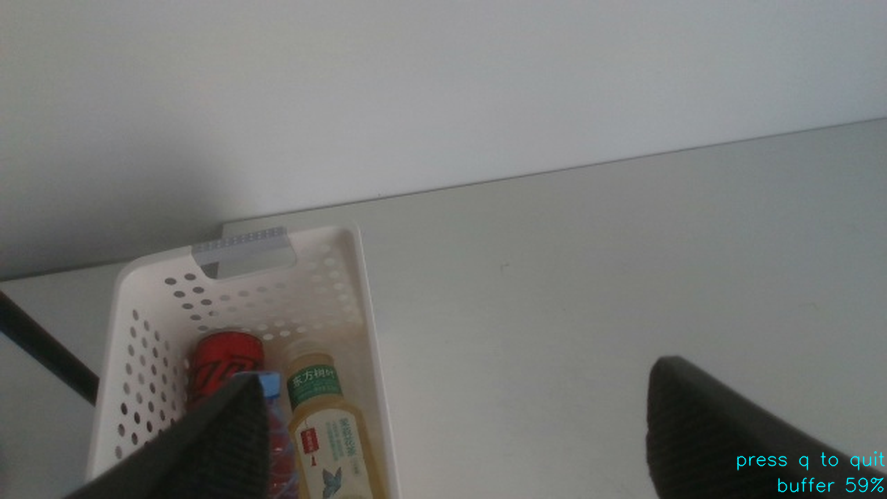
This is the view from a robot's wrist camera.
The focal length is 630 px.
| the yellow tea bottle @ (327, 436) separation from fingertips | 36.3 centimeters |
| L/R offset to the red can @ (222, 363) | 18.2 centimeters to the left |
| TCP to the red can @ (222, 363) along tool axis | 34.3 centimeters |
